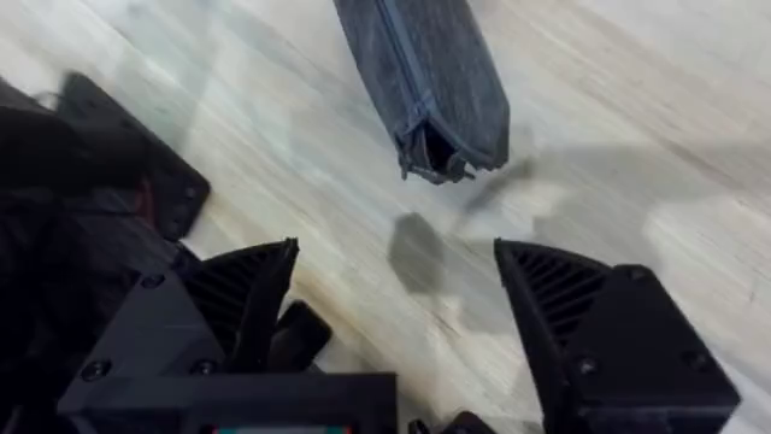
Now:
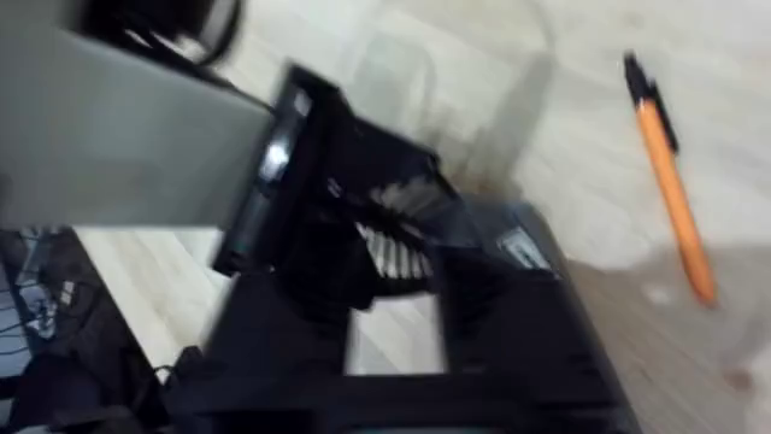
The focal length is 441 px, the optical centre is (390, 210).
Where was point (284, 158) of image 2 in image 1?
out of view
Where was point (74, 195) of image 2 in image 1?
out of view
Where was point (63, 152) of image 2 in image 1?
out of view
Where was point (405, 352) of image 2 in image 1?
[291, 22]
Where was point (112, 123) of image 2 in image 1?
out of view
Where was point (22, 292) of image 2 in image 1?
out of view
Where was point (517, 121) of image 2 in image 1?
out of view
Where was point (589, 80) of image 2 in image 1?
out of view
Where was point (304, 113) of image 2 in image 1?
out of view
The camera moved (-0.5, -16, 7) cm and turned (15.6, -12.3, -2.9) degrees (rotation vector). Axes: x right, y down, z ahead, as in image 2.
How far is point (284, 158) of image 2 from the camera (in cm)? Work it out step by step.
In image 1: out of view, so can't triangulate
Estimated depth ≈ 18.9 cm
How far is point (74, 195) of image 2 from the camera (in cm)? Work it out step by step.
In image 1: out of view, so can't triangulate
Estimated depth ≈ 13.6 cm
